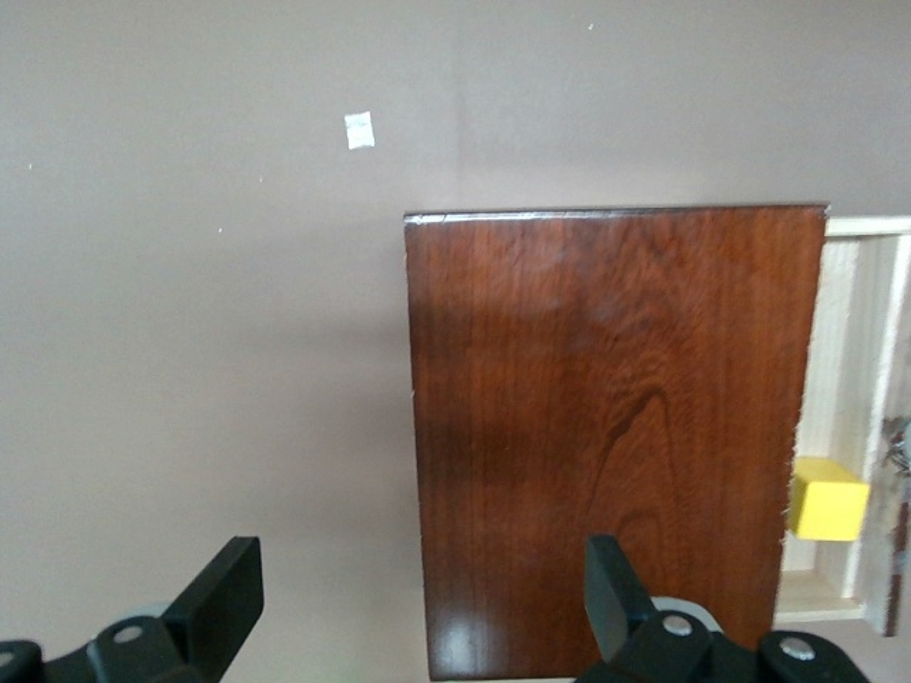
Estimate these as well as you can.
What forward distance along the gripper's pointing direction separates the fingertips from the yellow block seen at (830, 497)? 27.2 centimetres
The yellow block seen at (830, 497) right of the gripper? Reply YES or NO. YES
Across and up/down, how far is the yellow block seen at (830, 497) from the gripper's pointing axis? right: 31.0 centimetres, down: 8.3 centimetres
